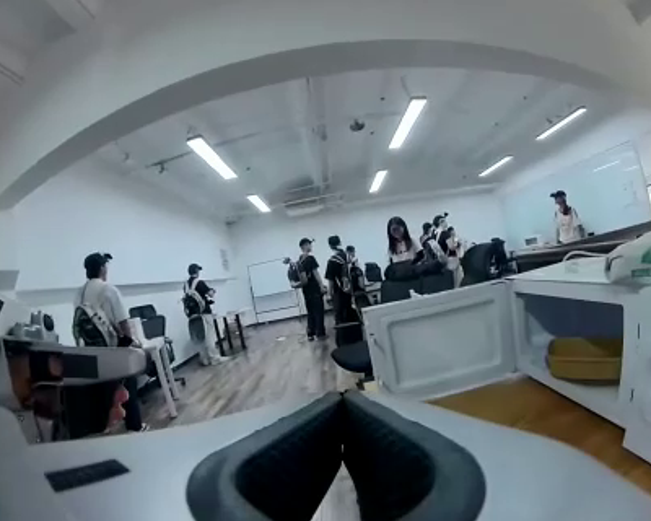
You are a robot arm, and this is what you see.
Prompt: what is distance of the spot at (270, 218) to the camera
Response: The depth is 571.5 centimetres.

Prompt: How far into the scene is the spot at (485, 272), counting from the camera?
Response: Depth: 83.1 centimetres.

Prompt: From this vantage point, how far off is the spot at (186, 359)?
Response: Looks like 388.2 centimetres.

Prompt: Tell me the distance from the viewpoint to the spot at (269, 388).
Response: Roughly 250.6 centimetres.

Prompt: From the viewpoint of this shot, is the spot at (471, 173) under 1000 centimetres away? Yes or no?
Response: yes

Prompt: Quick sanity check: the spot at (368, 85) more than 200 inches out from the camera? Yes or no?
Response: no

